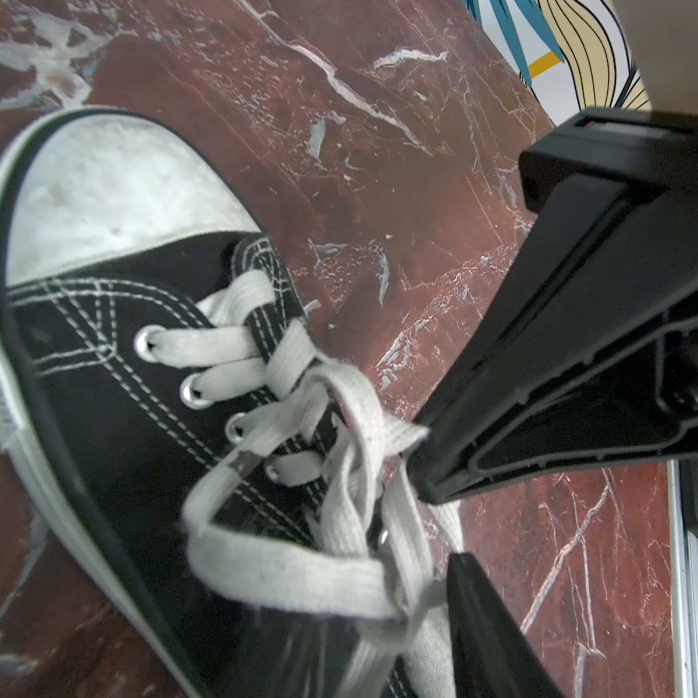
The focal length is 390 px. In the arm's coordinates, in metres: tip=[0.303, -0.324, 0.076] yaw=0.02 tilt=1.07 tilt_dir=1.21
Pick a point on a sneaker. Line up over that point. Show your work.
Sneaker: pixel (196, 444)
Where the gripper would land: (386, 568)
Offset right in the picture ≈ -0.043 m
Offset up in the picture ≈ 0.030 m
Picture right, in the arm's axes = (cos(yaw), sin(yaw)) = (cos(0.02), sin(0.02)) = (1.000, 0.020)
Picture up, in the arm's axes = (-sin(yaw), cos(yaw)) = (-0.020, 1.000)
Move = offset right × picture right + offset up × picture up = -0.043 × (1.000, 0.020) + 0.030 × (-0.020, 1.000) = (-0.044, 0.029) m
New position = tip + move = (0.303, -0.324) + (-0.044, 0.029) = (0.259, -0.295) m
Length of the move = √((-0.044)² + 0.029²) = 0.053 m
Lined up before the move (within 0.02 m)? 0.053 ≥ 0.02, so no
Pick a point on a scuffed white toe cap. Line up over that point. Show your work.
Scuffed white toe cap: pixel (118, 190)
Where the gripper would land: (386, 568)
Offset right in the picture ≈ -0.080 m
Offset up in the picture ≈ 0.091 m
Picture right, in the arm's axes = (cos(yaw), sin(yaw)) = (cos(0.02), sin(0.02)) = (1.000, 0.020)
Picture up, in the arm's axes = (-sin(yaw), cos(yaw)) = (-0.020, 1.000)
Move = offset right × picture right + offset up × picture up = -0.080 × (1.000, 0.020) + 0.091 × (-0.020, 1.000) = (-0.082, 0.089) m
New position = tip + move = (0.303, -0.324) + (-0.082, 0.089) = (0.221, -0.235) m
Length of the move = √((-0.082)² + 0.089²) = 0.121 m
Lined up before the move (within 0.02 m)? 0.121 ≥ 0.02, so no
